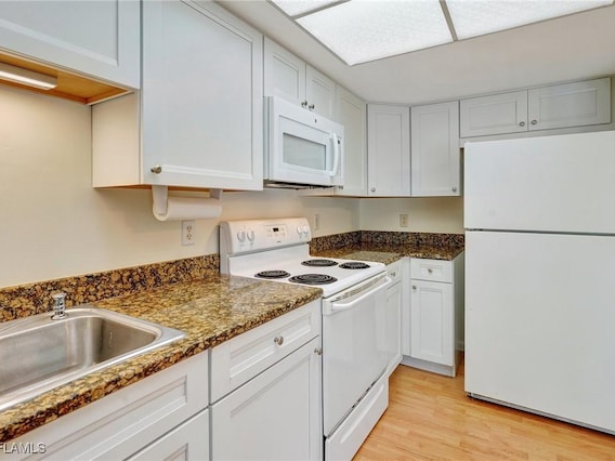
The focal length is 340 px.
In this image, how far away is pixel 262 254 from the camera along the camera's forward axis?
1.94 m

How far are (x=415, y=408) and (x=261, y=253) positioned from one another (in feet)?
4.40

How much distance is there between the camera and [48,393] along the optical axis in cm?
66

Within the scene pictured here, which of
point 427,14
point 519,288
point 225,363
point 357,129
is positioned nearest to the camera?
point 225,363

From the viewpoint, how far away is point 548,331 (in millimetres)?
1883

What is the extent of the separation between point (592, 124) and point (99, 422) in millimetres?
2867

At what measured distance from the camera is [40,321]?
42.1 inches

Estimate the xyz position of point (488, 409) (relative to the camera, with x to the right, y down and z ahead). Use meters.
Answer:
(1.11, 1.09, 2.06)

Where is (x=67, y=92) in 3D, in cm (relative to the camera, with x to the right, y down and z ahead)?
(-80, -46, 118)

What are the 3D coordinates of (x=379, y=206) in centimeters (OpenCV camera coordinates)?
(69, -23, 325)

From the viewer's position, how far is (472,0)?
1.33 m

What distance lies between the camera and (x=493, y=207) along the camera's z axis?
1.99 metres

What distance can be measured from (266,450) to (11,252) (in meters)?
1.02

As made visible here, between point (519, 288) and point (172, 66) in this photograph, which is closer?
point (172, 66)

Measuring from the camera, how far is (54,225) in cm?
118

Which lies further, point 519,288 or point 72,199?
point 519,288

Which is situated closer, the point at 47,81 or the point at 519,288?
the point at 47,81

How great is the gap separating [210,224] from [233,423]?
0.98m

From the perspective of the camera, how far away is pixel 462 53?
70.9 inches

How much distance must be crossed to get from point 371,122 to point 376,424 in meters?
2.11

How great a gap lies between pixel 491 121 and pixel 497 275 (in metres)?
1.17

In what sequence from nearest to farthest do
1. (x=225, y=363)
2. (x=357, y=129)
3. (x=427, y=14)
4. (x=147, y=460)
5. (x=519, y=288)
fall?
(x=147, y=460)
(x=225, y=363)
(x=427, y=14)
(x=519, y=288)
(x=357, y=129)

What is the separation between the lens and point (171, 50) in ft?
3.90
